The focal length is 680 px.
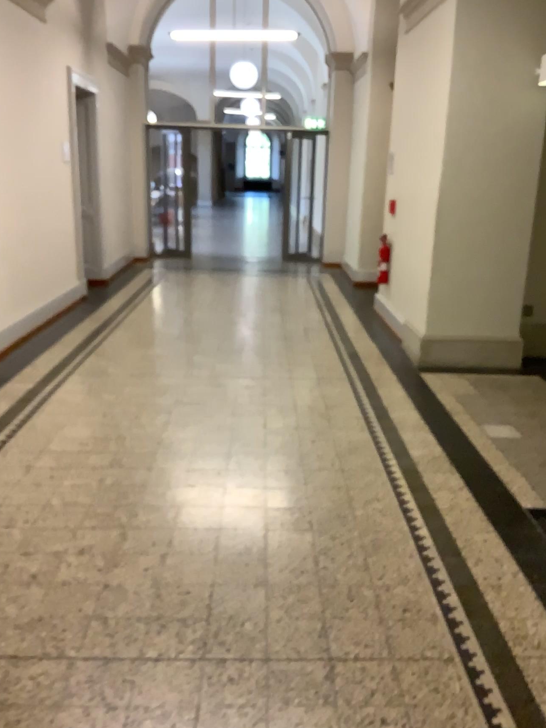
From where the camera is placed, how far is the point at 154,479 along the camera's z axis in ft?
11.2

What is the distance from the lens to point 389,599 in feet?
8.23

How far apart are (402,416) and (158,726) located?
2768 millimetres

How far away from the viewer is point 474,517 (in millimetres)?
3106

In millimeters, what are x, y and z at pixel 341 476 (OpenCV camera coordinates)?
(355, 579, 3506)

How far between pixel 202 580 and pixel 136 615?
302 mm

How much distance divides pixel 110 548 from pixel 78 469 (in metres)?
0.81

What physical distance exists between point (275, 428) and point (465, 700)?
225cm

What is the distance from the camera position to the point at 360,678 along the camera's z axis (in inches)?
83.3

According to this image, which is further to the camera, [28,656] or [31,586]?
[31,586]

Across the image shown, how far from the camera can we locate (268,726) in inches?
76.1

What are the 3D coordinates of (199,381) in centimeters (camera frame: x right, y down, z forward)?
(-53, 13, 495)

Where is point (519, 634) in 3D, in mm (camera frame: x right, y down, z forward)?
(840, 923, 2318)

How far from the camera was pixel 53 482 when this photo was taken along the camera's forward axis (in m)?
3.35

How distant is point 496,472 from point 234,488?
4.51 feet

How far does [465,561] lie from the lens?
9.00 feet

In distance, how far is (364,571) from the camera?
2688mm

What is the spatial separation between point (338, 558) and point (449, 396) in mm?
2300

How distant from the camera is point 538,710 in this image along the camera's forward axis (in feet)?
6.58
